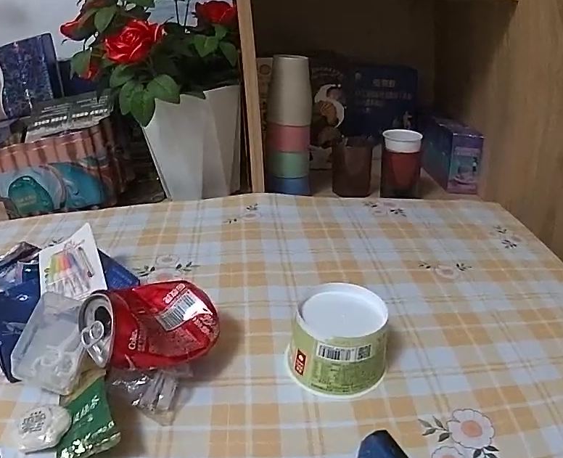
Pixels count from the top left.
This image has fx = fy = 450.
Point to a white disc.
(x=39, y=426)
Which is farther away in this picture, the point at (x=36, y=409) or the point at (x=218, y=19)? Use a full sentence.
Comparing the point at (x=218, y=19) and the point at (x=36, y=409), the more distant object is the point at (x=218, y=19).
Guess how far the green sachet is from the lens. [centimeters] Roughly is fine. Use a full sentence.
The depth at the green sachet is 25 centimeters.
Give the depth of the green-labelled tub relative to the camera. [centimeters] Roughly is fine. Use a full sentence.
The green-labelled tub lies at roughly 31 centimeters from the camera.
